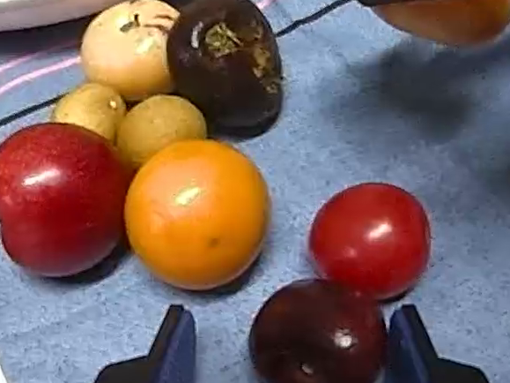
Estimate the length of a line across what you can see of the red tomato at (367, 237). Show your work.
True span ≈ 3.2 cm
Edges: (317, 212), (426, 267)
Span in pixels = √((426 - 317)² + (267 - 212)²) = 122 px
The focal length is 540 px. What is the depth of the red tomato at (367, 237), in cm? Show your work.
Distance from the camera = focal length · true span / span in pixels = 540 · 3.2 / 122 = 14.2 cm
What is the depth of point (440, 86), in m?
0.197
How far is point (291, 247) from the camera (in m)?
0.155
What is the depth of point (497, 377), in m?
0.126
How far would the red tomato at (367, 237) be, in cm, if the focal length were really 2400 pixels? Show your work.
Distance from the camera = focal length · true span / span in pixels = 2400 · 3.2 / 122 = 63.0 cm
